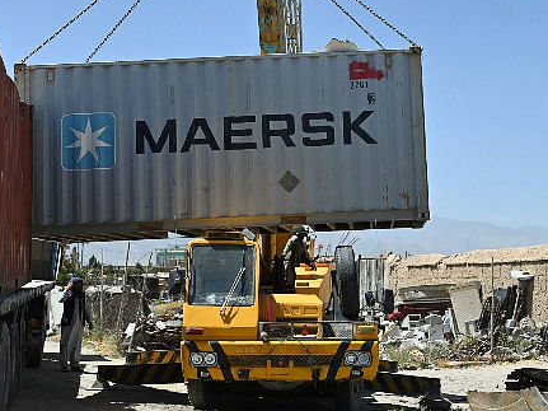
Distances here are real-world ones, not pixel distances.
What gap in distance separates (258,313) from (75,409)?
2.59 metres

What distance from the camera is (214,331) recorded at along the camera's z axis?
35.2 feet

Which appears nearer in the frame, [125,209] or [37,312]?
[125,209]

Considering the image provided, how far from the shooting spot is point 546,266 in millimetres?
21000

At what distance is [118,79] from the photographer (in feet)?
41.3

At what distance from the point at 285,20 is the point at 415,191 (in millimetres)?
7607

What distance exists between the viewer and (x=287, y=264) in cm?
1226

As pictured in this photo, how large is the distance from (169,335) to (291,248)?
2030 mm

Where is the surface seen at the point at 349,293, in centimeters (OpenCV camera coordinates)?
(93, 107, 1215)

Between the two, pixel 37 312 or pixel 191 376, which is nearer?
pixel 191 376

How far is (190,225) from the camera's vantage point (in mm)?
12620

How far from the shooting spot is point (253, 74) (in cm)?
1241

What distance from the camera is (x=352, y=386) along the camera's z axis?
1095 centimetres

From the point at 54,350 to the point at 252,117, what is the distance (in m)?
11.8

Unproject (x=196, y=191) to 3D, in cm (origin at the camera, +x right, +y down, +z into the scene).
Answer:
(-93, -17, 1249)

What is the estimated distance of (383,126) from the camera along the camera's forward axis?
12.2m

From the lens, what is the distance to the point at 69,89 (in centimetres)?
1271

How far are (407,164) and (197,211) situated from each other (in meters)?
2.64

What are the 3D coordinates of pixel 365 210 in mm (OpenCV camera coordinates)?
(1136, 62, 12229)

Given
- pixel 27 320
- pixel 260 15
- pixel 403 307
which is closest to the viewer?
pixel 27 320

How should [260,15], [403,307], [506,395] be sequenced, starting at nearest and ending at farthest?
[506,395] < [260,15] < [403,307]

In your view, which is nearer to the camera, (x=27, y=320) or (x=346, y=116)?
(x=346, y=116)

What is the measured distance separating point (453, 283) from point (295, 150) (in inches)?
558
